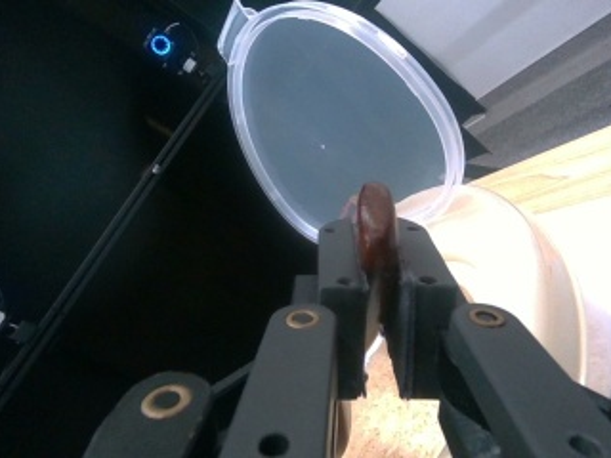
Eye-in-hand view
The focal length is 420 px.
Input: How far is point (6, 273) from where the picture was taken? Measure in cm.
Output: roughly 105.2 centimeters
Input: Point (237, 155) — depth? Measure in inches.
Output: roughly 54.9 inches
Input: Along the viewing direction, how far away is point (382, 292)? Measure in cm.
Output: roughly 9.1 centimeters
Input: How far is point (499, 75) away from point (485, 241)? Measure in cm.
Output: roughly 196.1 centimeters
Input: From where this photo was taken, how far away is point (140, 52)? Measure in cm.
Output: roughly 128.9 centimeters
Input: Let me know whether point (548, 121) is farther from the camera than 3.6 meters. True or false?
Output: false
